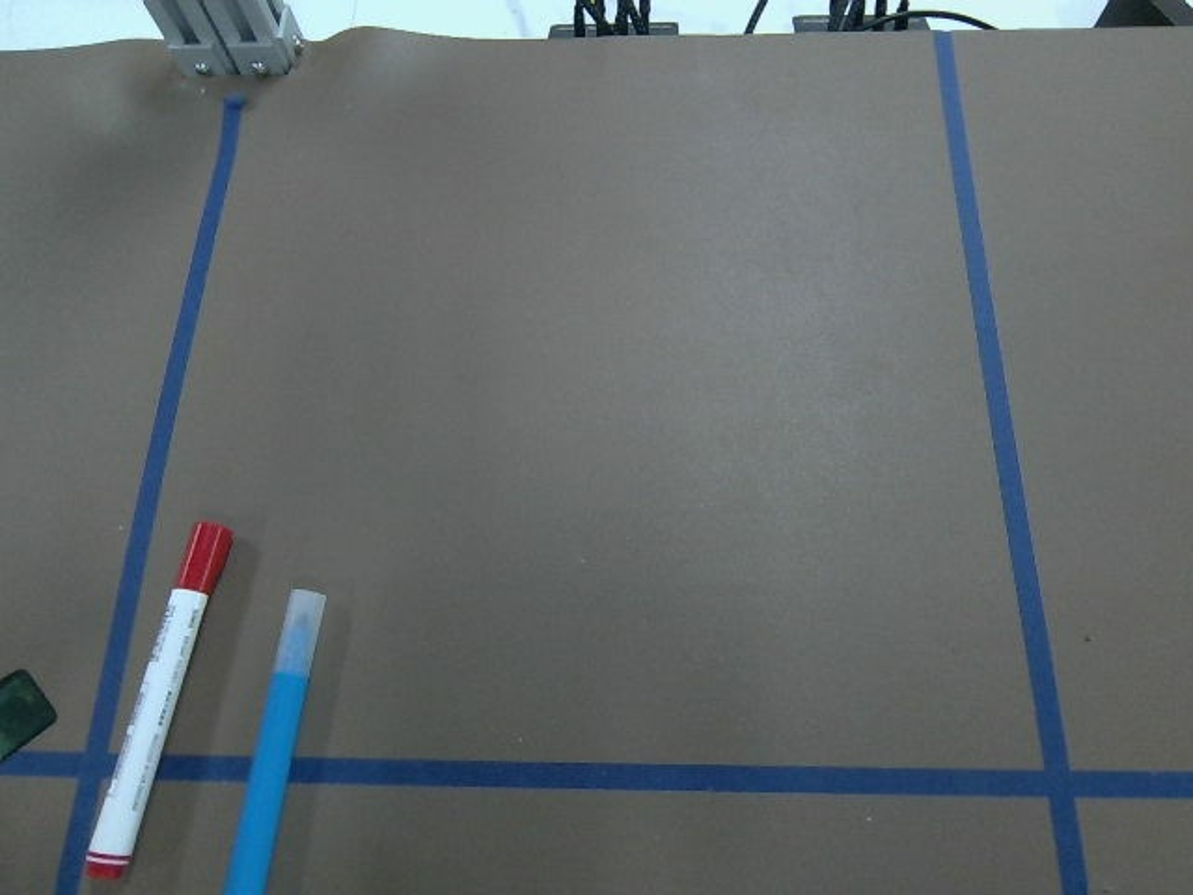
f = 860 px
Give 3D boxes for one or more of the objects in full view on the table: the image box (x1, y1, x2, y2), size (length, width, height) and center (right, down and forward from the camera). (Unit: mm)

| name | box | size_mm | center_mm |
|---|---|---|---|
| red and white marker | [86, 522, 233, 878] | [143, 18, 15] | [-181, 102, 364] |

